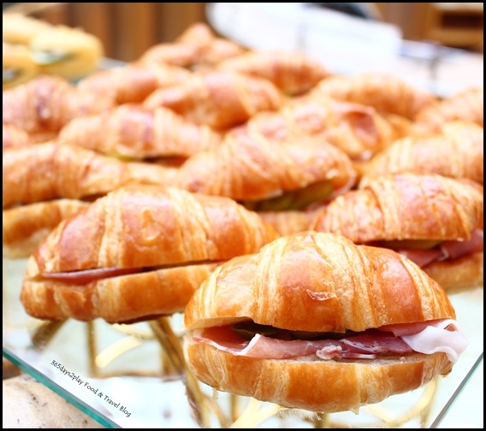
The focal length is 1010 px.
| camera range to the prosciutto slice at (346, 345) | 46.5 cm |
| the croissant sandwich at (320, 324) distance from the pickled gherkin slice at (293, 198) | 19.9 cm |
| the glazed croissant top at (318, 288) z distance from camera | 46.1 cm |
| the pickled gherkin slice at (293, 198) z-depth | 65.0 cm |
